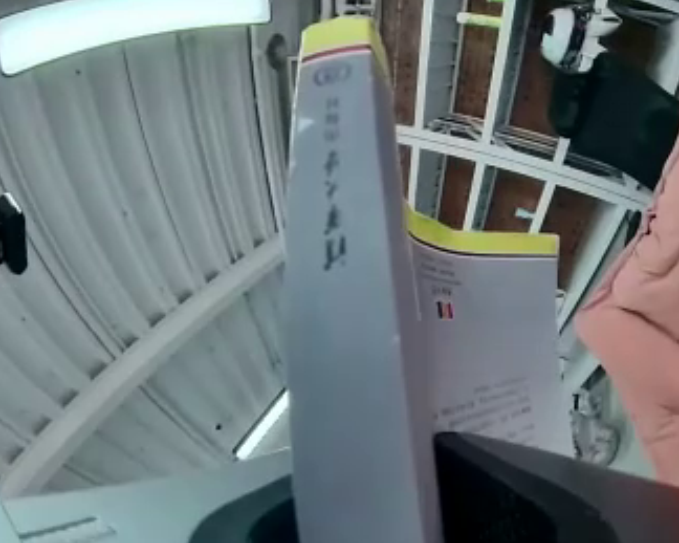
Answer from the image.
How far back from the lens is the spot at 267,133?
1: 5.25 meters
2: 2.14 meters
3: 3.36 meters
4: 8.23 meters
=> 2
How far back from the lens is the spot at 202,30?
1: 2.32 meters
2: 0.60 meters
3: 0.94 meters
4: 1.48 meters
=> 4
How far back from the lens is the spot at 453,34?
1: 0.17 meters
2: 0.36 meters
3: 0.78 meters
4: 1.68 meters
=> 4
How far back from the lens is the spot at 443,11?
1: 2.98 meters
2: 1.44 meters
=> 2
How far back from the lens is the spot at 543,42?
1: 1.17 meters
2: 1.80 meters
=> 1
